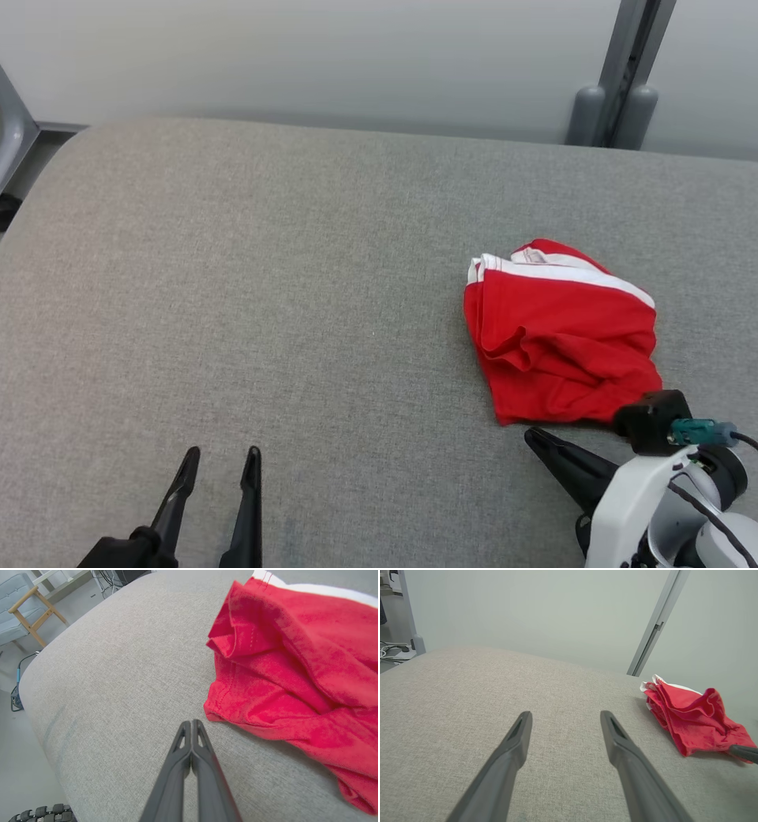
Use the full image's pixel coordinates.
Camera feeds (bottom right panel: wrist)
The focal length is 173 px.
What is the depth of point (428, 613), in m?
0.713
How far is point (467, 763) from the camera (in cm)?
18.4
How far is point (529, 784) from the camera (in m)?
0.181
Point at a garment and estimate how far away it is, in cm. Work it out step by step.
Location: (693, 720)
Edges: (671, 735), (721, 698)
Apparent span = sqrt((721 - 671)**2 + (735 - 698)**2) = 62 px
Actual span ~ 8.7 cm
Depth = focal length * actual span / apparent span = 173 * 8.7 / 62 = 24.3 cm
